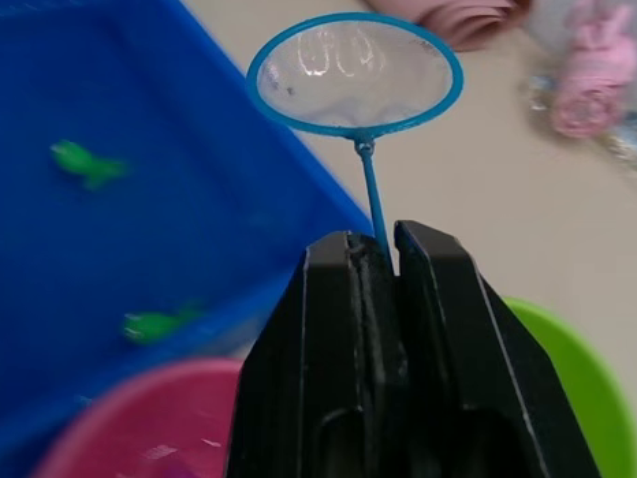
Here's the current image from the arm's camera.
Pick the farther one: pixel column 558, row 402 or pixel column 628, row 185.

pixel column 628, row 185

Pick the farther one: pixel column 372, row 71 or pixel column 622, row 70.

pixel column 622, row 70

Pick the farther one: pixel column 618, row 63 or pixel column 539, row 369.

pixel column 618, row 63

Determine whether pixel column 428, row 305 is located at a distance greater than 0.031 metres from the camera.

yes

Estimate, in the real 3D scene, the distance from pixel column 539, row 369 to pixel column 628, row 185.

0.568 metres

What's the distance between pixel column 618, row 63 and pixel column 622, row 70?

0.008 metres

